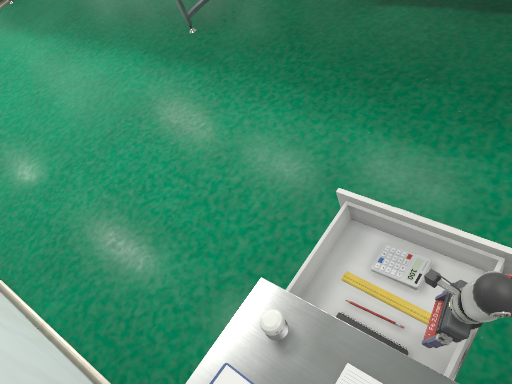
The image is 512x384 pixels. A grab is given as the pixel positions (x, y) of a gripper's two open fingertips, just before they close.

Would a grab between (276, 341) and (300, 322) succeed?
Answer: No

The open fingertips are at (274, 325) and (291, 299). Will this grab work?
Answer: No

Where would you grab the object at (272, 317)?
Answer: [[261, 335], [287, 315]]

